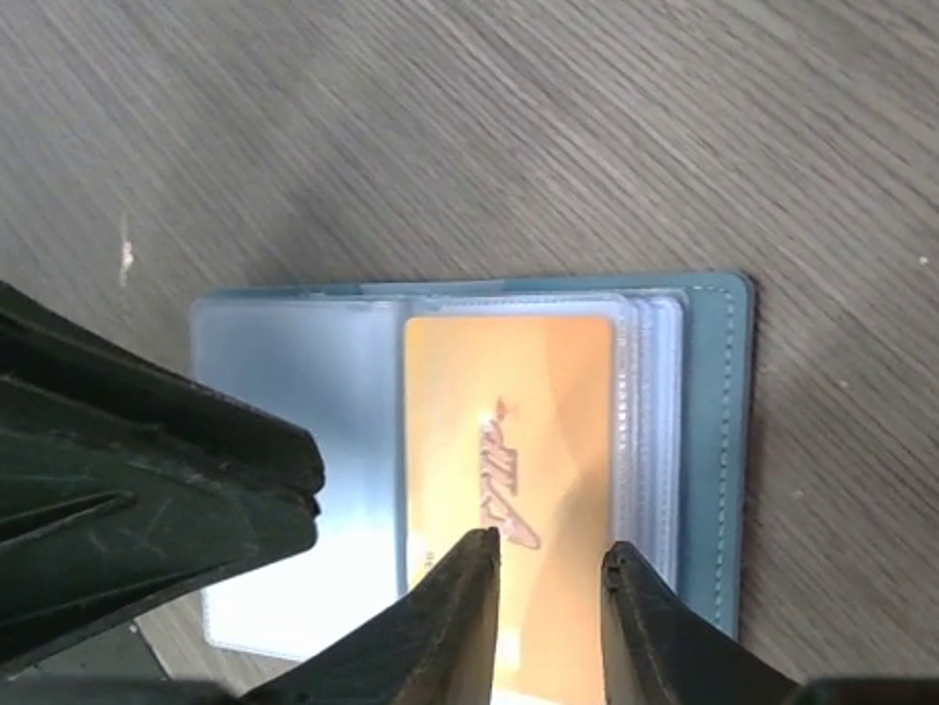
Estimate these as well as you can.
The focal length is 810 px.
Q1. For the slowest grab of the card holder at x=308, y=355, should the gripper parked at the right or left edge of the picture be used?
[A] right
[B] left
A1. A

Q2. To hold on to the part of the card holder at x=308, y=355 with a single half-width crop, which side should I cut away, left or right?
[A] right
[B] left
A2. A

